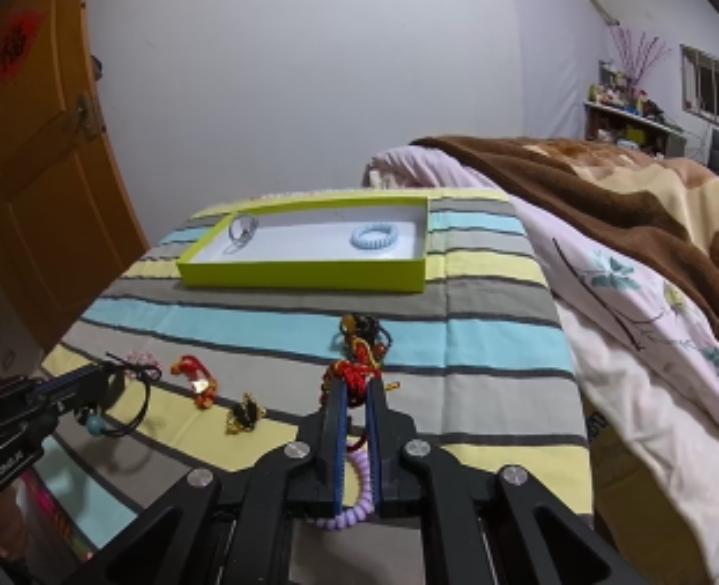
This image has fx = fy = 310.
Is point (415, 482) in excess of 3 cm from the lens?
Yes
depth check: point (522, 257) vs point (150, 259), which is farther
point (150, 259)
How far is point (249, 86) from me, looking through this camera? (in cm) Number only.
104.5
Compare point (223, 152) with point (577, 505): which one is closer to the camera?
point (577, 505)
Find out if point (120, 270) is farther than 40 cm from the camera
Yes
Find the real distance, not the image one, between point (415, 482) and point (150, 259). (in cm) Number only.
51.9
